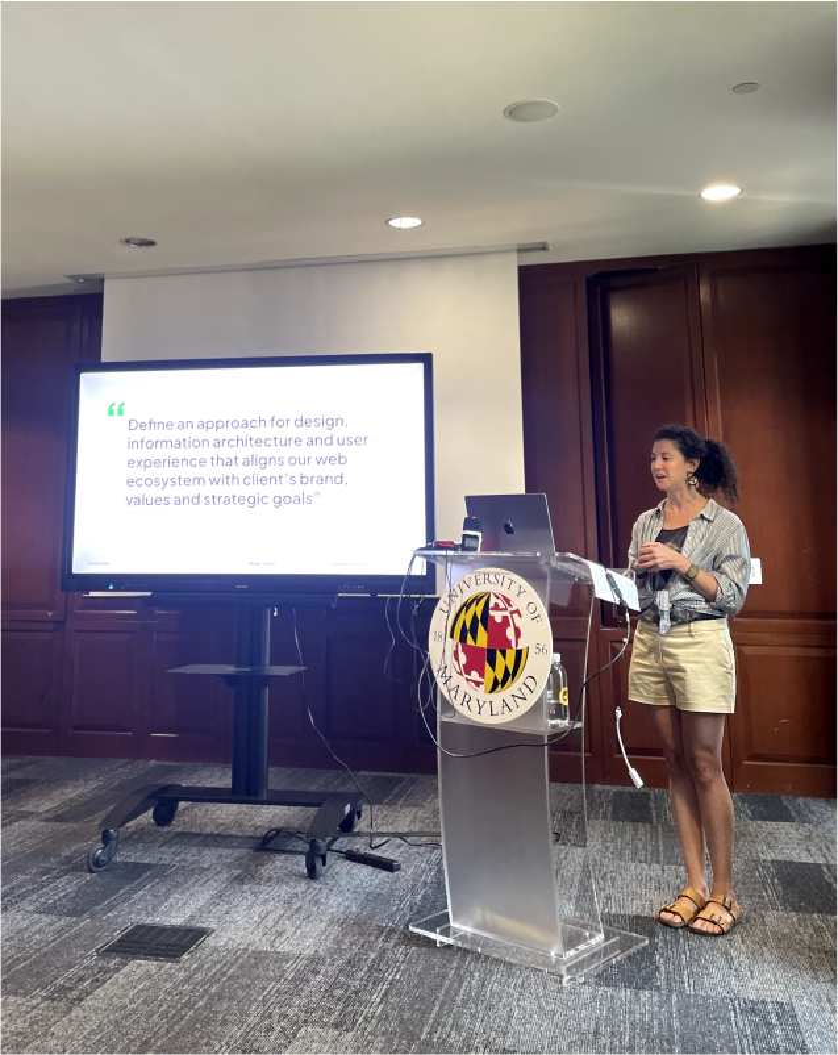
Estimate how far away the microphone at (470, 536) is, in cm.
211.9
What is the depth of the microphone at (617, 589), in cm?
206.6
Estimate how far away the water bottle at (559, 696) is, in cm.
199.4
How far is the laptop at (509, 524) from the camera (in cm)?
212.7
